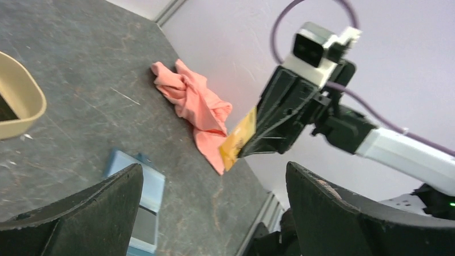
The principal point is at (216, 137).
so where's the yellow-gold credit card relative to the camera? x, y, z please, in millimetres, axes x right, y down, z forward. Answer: 28, -4, 273
